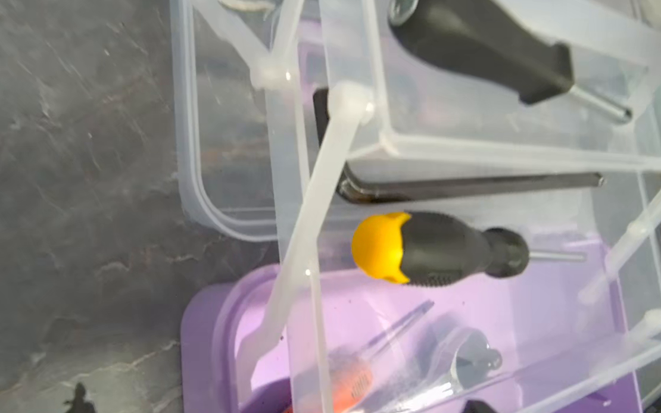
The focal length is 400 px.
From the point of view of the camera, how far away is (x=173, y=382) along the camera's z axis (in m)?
0.176

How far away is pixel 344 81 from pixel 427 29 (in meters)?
0.037

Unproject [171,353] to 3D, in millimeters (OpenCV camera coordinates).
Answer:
(-74, 64, 177)

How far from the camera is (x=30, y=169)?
0.150 metres

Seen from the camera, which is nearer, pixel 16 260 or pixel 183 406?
pixel 16 260

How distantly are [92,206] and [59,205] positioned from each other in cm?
1.3

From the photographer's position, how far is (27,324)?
0.143m

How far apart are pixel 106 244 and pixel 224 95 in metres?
0.095

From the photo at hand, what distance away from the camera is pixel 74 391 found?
0.495ft

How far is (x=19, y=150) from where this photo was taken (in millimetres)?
148

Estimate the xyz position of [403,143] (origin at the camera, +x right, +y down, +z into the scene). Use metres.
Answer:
(0.016, -0.014, 0.099)

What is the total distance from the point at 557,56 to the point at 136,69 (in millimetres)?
173

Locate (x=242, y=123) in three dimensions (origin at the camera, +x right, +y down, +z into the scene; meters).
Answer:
(-0.049, -0.043, 0.214)

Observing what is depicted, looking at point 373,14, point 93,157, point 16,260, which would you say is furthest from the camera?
point 93,157

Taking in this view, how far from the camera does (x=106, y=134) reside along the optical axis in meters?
0.170

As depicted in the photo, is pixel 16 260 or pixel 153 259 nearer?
pixel 16 260

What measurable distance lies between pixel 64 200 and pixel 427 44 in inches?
5.98

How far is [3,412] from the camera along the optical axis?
13.6cm

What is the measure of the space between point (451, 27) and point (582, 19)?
0.080m

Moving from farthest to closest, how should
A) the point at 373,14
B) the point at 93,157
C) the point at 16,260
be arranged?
the point at 93,157
the point at 16,260
the point at 373,14

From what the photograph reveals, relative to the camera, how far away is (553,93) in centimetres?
15.0

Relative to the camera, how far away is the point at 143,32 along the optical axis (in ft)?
0.611

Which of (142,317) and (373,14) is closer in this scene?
(373,14)
